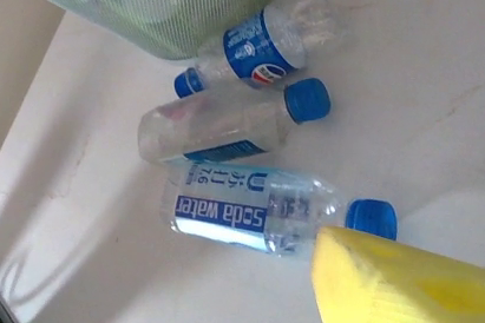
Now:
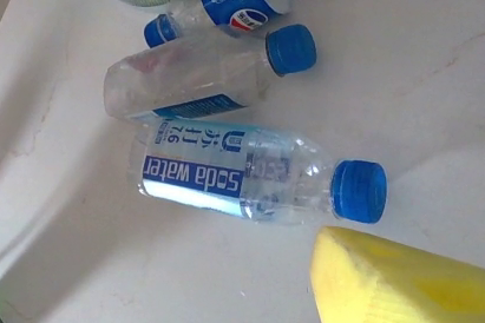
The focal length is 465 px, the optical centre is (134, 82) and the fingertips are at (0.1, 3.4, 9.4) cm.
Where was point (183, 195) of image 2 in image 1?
[212, 231]
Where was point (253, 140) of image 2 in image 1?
[274, 182]
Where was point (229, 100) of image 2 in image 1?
[252, 145]
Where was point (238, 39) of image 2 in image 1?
[260, 91]
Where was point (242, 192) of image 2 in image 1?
[266, 228]
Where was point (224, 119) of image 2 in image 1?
[248, 162]
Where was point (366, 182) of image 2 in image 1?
[376, 218]
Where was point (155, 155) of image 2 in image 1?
[186, 194]
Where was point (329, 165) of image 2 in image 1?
[344, 204]
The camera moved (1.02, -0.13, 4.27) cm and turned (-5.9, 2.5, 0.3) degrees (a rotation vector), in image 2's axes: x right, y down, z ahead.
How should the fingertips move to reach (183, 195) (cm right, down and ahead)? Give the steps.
Match in image 1: (212, 231)
Lens distortion: small
With the camera's turn undone = (212, 231) rotated by (5.9, -2.5, -0.3) degrees = (190, 179)
Disparity in y = 179 - 195 = -16 px
Pixels from centre = 179 - 82 = 97 px
Depth = (focal length · move down - pixels from centre · move ahead) / disparity = (465 · (-0.13) - 97 · 4.27) / (-16) = (-60.45 - 414.19) / (-16) = -474.64 / (-16) = 29.7 cm
Right of the camera = (x - centre x) · depth / focal length = (183 - 134) · 29.7 / 465 = 3.1 cm
Down from the camera = (y - centre y) · depth / focal length = (195 - 82) · 29.7 / 465 = 7.2 cm
Offset = (right, down, depth) - fingertips = (3.1, 7.2, 29.7) - (0.1, 3.4, 9.4) = (3.0, 3.8, 20.3) cm
Between the fingers? no
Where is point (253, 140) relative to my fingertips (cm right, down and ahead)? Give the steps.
Match in image 1: (274, 182)
Lens distortion: small
With the camera's turn undone = (274, 182) rotated by (5.9, -2.5, -0.3) degrees = (250, 131)
Disparity in y = 131 - 140 = -9 px, too small to triangulate
Depth ≈ 27.1 cm
Right of the camera = (x - centre x) · depth / focal length = (253 - 134) · 27.1 / 465 = 6.9 cm
Down from the camera = (y - centre y) · depth / focal length = (140 - 82) · 27.1 / 465 = 3.4 cm
Offset = (right, down, depth) - fingertips = (6.9, 3.4, 27.1) - (0.1, 3.4, 9.4) = (6.8, 0.0, 17.7) cm
Between the fingers? no
